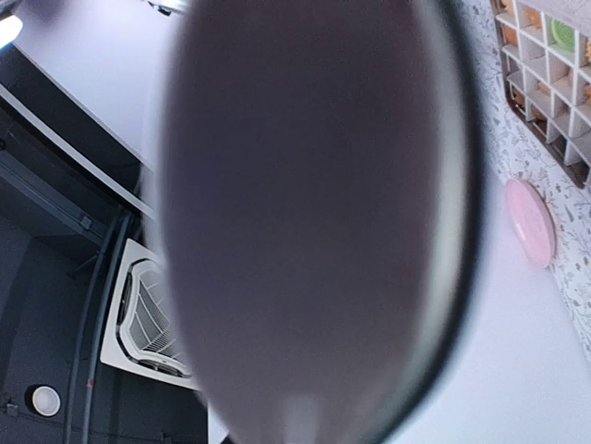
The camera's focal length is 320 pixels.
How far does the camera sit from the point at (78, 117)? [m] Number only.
1.56
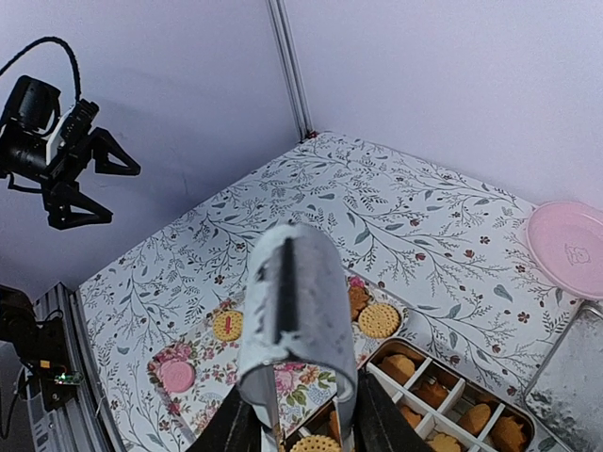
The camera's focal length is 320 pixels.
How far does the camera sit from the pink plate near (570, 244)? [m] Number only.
0.37
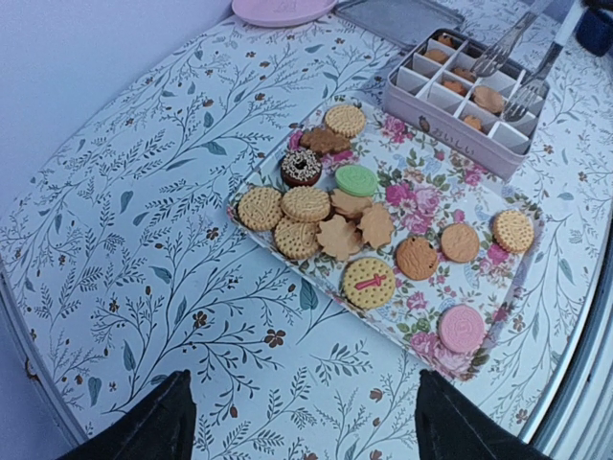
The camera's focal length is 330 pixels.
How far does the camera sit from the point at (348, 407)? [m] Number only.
0.25
